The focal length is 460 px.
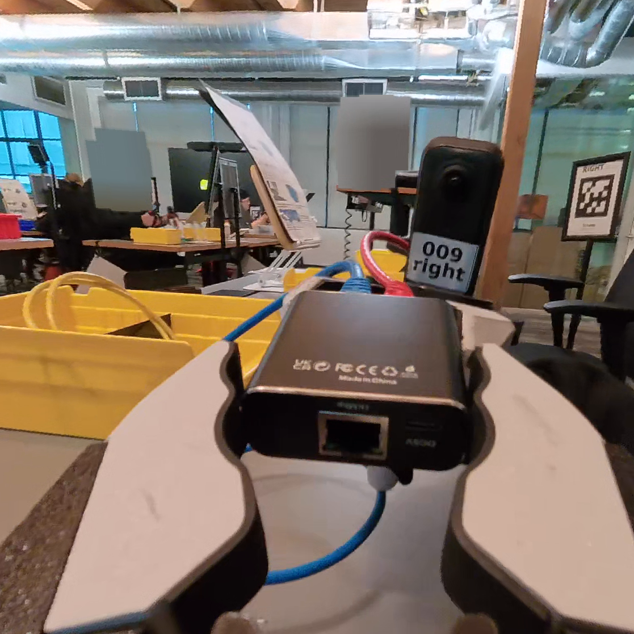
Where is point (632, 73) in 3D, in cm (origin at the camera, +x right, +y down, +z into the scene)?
(320.3, -237.7, 474.6)

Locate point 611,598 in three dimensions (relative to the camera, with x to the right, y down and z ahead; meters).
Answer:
(0.040, 0.039, 0.054)

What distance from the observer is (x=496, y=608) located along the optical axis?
0.060 m

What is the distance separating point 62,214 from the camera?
12.357 ft

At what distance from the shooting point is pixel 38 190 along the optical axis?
491.0cm

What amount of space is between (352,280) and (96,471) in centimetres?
12.5

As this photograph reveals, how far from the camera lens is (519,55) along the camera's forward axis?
3685 millimetres

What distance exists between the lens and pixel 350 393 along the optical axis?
104mm

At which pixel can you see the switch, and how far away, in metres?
(359, 369), 0.112 metres

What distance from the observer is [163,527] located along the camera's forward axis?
70 millimetres

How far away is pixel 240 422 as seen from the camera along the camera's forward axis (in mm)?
106

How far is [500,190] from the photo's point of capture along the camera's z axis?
3792 mm
